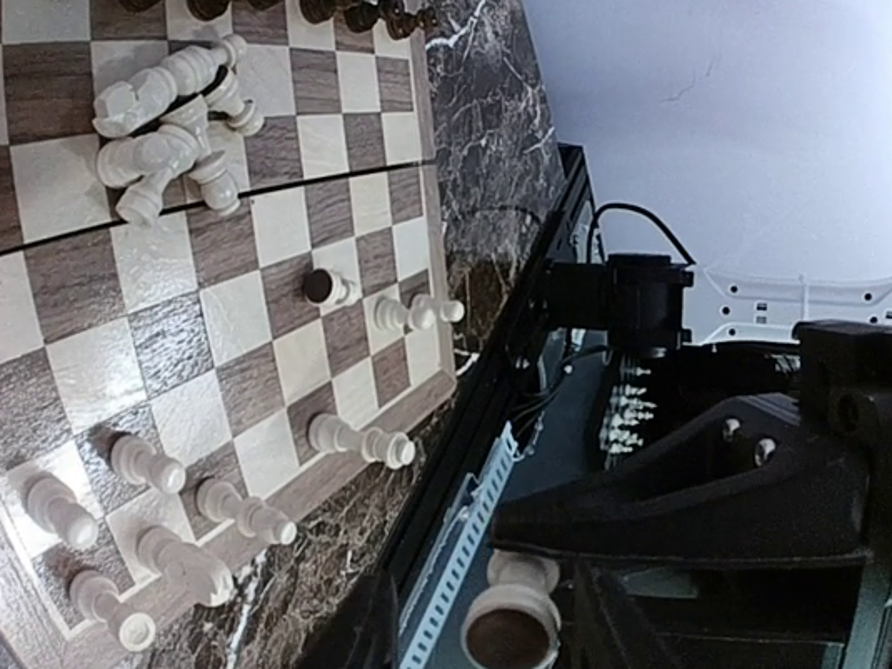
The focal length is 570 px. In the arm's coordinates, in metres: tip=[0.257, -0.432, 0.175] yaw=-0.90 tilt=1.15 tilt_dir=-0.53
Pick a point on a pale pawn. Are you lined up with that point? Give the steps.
Pale pawn: at (92, 591)
Spot straight below the gripper: (485, 596)
Error right in the image ≈ -0.020 m
Error up in the image ≈ -0.039 m
Image right, in the arm's axes = (cos(yaw), sin(yaw)) = (cos(-0.90), sin(-0.90)) = (0.622, -0.783)
Image up, in the arm's axes = (-sin(yaw), cos(yaw)) = (0.783, 0.622)
Move = error right * image right + error up * image up = -0.020 * (0.622, -0.783) + (-0.039) * (0.783, 0.622) = (-0.043, -0.009) m
New position = tip + move = (0.257, -0.432) + (-0.043, -0.009) = (0.214, -0.441) m
Length of the move = sqrt((-0.043)^2 + (-0.009)^2) = 0.044 m
Lined up (within 0.02 m)? 0.044 >= 0.02, so no
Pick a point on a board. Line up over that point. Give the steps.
Board: at (174, 332)
Spot straight below the gripper: (485, 596)
Error right in the image ≈ 0.032 m (as if seen from straight overhead; perspective puts the point's pixel left of the landing spot)
Error up in the image ≈ 0.036 m
Image right, in the arm's axes = (cos(yaw), sin(yaw)) = (cos(-0.90), sin(-0.90)) = (0.622, -0.783)
Image up, in the arm's axes = (-sin(yaw), cos(yaw)) = (0.783, 0.622)
Move = error right * image right + error up * image up = 0.032 * (0.622, -0.783) + 0.036 * (0.783, 0.622) = (0.048, -0.003) m
New position = tip + move = (0.257, -0.432) + (0.048, -0.003) = (0.305, -0.435) m
Length of the move = sqrt(0.048^2 + (-0.003)^2) = 0.048 m
Lined up already (within 0.02 m)? 0.048 >= 0.02, so no
